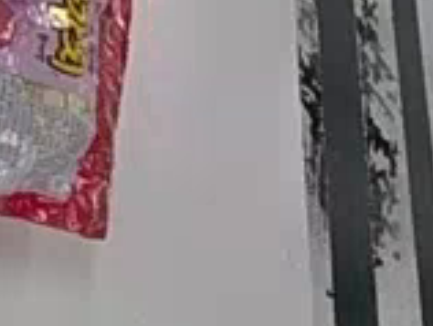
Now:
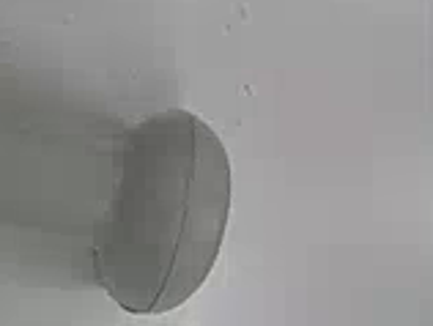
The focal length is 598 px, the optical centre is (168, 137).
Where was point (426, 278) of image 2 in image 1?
out of view
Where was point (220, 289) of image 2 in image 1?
out of view
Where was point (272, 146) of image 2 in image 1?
out of view
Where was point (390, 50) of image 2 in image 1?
out of view
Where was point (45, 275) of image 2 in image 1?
out of view
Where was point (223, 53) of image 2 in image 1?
out of view
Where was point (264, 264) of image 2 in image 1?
out of view
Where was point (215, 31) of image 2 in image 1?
out of view
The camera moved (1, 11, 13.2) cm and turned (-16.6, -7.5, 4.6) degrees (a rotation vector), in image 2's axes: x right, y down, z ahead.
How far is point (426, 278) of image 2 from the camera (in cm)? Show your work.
Match in image 1: out of view, so can't triangulate
Depth: about 38.6 cm
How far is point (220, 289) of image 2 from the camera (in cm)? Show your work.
Match in image 1: out of view, so can't triangulate
Depth: about 27.6 cm
